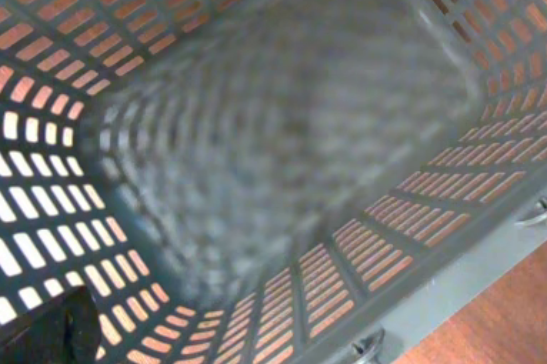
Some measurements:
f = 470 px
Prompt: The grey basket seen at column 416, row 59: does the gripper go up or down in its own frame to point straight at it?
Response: Move the gripper down.

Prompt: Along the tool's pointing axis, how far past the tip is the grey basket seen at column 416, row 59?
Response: Approximately 384 mm.

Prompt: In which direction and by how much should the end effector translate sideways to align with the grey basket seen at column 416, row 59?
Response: Something like 85 mm right.

